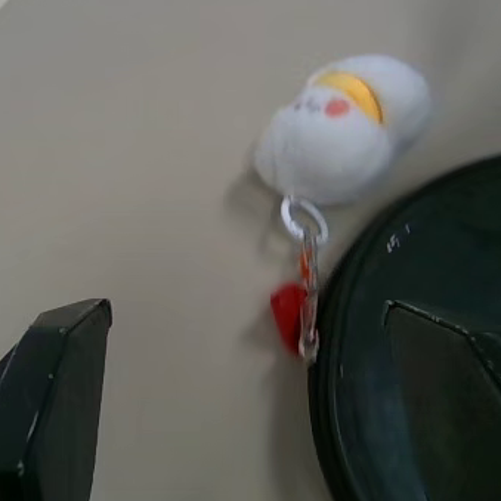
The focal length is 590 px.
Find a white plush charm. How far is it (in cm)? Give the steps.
Pixel: (358, 114)
Edge pixels: (280, 191), (406, 65)
Apparent span = √((406 - 280)² + (191 - 65)²) = 178 px
Real span ≈ 6.6 cm
Distance from the camera = focal length · real span / apparent span = 590 · 6.6 / 178 = 21.9 cm
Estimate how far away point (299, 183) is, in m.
0.21
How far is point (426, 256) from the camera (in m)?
0.19
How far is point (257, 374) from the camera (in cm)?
18.7
